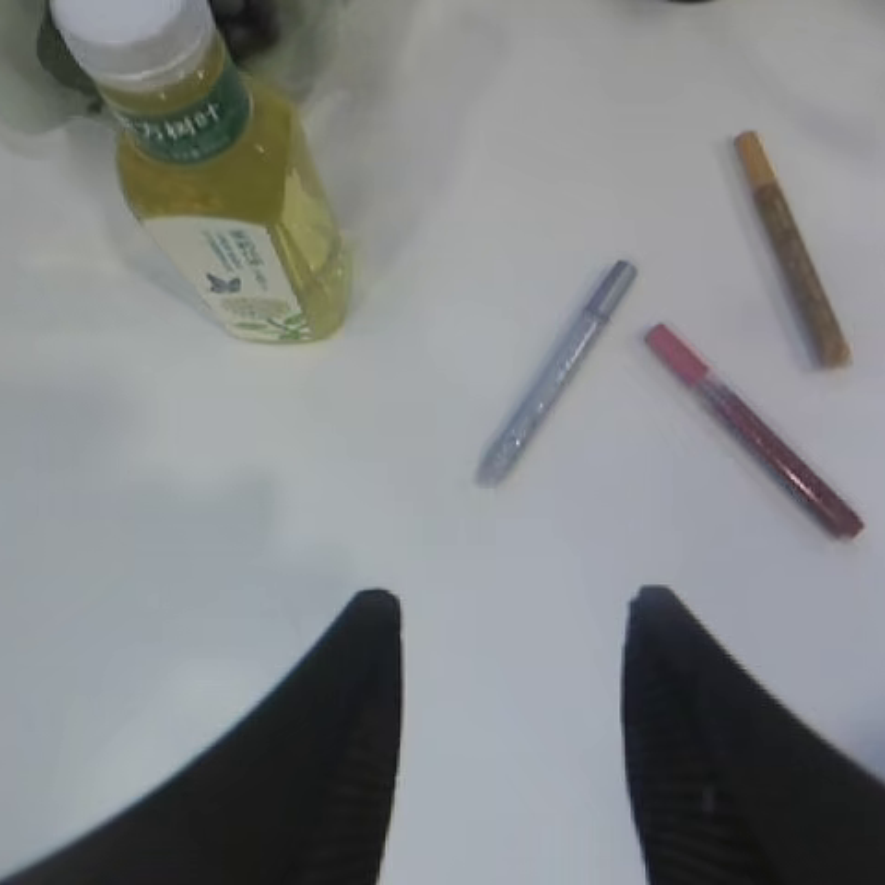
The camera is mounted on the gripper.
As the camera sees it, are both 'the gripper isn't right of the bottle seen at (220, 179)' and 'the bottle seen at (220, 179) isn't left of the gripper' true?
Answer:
No
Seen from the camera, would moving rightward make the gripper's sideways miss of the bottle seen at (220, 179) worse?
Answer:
Yes
